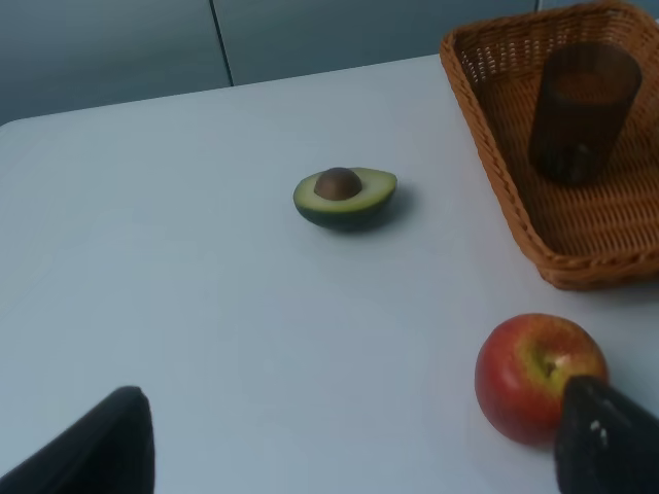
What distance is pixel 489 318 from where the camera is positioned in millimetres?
476

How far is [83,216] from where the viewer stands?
0.56 meters

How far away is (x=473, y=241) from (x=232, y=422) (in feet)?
0.79

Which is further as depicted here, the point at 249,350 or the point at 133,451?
the point at 249,350

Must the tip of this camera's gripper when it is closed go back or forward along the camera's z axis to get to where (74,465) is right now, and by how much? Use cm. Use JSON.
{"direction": "back", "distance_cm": 3.3}

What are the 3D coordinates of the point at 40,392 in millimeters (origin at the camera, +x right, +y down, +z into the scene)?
(-214, 103, 458)

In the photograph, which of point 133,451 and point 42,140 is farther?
point 42,140

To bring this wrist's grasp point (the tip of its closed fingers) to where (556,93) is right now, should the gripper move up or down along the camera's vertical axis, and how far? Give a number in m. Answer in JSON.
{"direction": "up", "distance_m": 0.145}

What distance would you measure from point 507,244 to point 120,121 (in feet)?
1.30

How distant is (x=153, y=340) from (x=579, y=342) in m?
0.30

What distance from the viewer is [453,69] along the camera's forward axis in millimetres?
552

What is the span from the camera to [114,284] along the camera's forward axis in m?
0.51

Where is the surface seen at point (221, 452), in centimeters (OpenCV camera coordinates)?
(-7.7, 13.6, 42.5)

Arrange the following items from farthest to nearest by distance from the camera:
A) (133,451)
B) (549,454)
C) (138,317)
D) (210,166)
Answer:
1. (210,166)
2. (138,317)
3. (549,454)
4. (133,451)

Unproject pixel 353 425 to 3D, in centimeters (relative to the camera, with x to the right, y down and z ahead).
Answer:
(1.3, 12.0, 43.1)

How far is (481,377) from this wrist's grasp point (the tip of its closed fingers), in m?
0.30

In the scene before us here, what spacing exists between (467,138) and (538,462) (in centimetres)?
30.6

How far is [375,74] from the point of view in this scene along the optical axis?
65.8cm

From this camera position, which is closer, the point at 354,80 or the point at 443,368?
the point at 443,368

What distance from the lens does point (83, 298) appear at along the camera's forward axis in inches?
19.92

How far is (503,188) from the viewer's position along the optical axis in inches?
18.36

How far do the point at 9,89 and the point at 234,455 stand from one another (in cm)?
50.4

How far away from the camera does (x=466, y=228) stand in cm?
52.9

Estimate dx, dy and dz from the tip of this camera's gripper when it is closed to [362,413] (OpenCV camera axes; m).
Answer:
(0.016, 0.083, 0.312)

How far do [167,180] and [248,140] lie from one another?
0.287 ft

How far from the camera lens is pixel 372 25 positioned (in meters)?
0.69

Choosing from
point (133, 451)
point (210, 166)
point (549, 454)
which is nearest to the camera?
point (133, 451)
